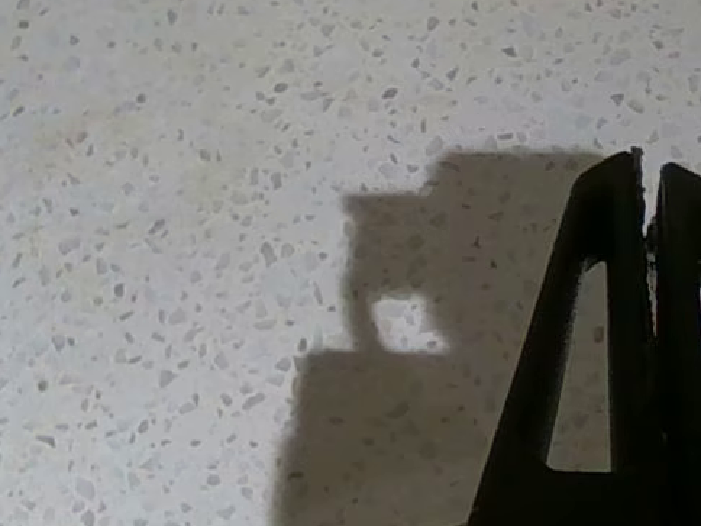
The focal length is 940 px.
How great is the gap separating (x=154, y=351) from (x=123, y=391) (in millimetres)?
12

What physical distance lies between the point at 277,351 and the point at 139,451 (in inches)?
1.60

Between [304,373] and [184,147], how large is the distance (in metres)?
0.07

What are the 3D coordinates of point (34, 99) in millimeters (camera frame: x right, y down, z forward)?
(-86, -46, 285)

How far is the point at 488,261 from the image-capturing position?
24.7 cm

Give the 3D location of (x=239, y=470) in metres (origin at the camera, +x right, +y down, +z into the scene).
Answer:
(-0.026, 0.051, 0.242)

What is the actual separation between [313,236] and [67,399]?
7.3 centimetres

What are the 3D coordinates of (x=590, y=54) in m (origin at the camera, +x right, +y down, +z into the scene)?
(0.068, -0.059, 0.259)

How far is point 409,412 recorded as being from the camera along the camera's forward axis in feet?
0.78

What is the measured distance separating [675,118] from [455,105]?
0.06m

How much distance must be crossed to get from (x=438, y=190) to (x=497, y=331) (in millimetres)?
42

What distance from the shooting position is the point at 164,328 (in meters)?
0.26

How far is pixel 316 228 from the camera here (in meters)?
0.26

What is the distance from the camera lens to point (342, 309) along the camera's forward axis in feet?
0.82

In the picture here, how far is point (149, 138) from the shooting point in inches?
10.78

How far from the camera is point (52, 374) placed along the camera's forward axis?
26.0 centimetres

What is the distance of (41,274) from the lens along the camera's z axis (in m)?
0.27

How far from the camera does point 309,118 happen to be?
0.875 ft
